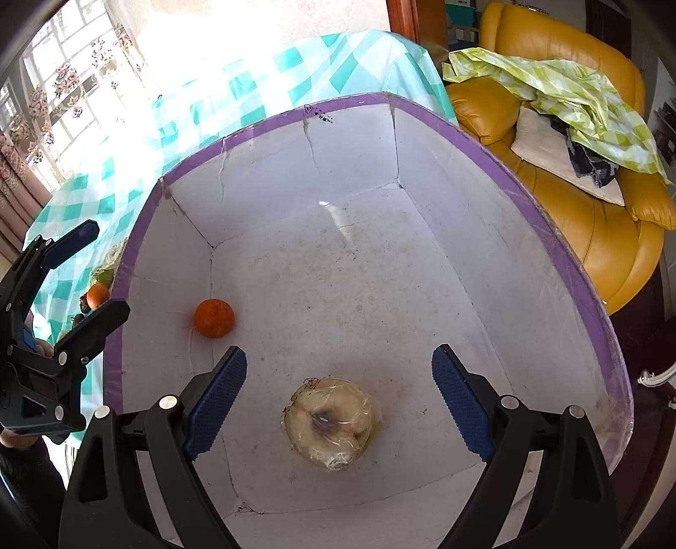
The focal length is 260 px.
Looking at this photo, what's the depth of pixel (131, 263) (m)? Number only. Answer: 0.153
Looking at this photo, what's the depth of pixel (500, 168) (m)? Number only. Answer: 0.118
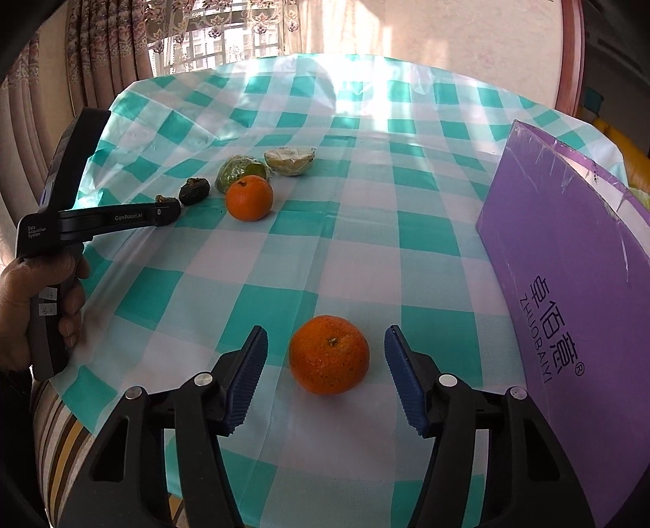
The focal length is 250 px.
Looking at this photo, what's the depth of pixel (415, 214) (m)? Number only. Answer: 0.233
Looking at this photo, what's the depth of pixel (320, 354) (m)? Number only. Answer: 0.108
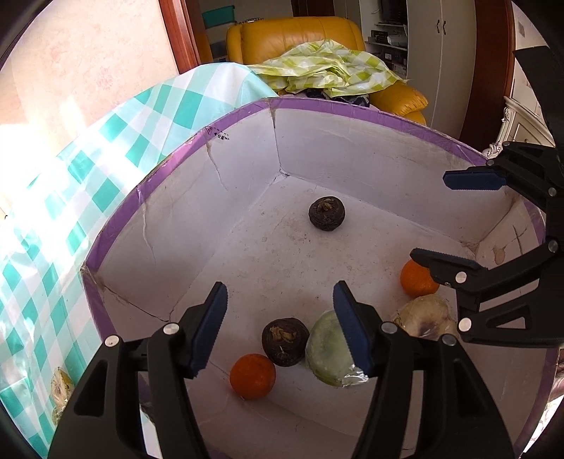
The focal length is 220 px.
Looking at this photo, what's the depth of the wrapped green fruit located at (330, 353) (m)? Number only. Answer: 0.130
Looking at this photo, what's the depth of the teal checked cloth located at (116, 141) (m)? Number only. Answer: 0.336
